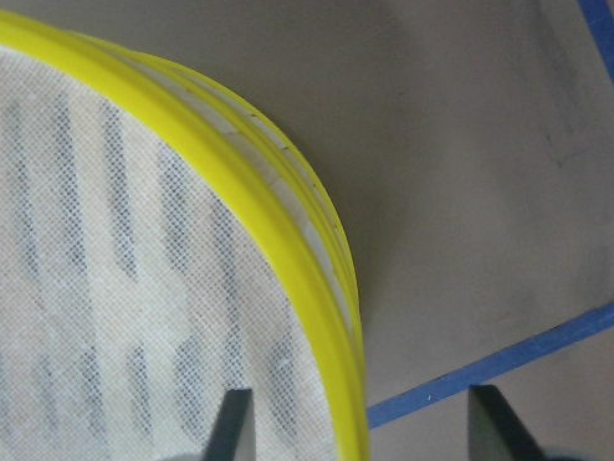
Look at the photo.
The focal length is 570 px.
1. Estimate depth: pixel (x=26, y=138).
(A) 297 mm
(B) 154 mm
B
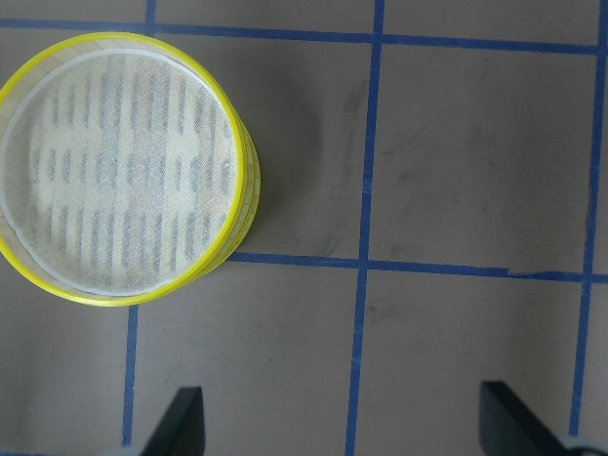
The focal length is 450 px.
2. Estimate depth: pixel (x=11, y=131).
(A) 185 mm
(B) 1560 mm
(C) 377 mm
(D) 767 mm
C
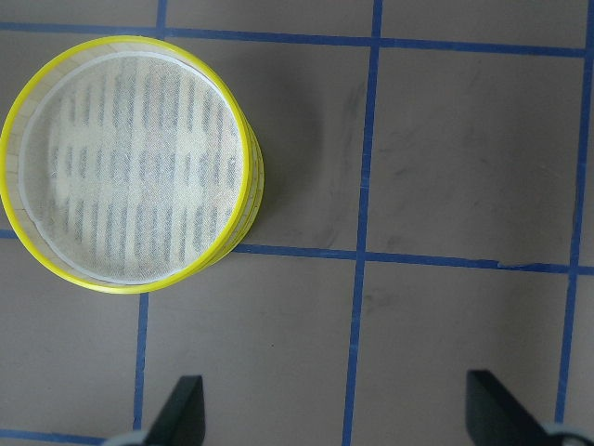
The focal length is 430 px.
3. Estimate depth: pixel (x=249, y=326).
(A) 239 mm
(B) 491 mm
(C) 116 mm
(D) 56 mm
B
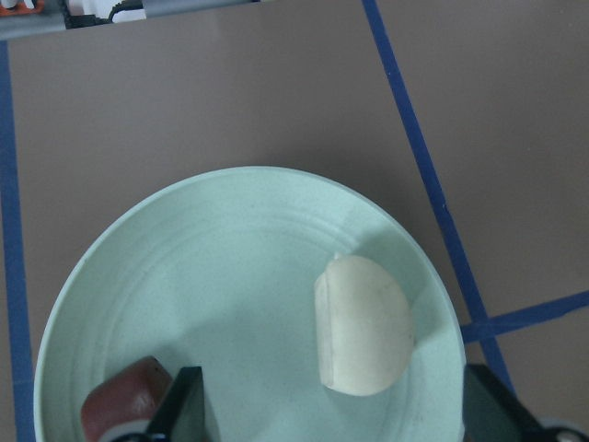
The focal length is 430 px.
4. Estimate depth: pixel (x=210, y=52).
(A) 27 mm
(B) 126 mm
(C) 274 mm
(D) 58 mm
C
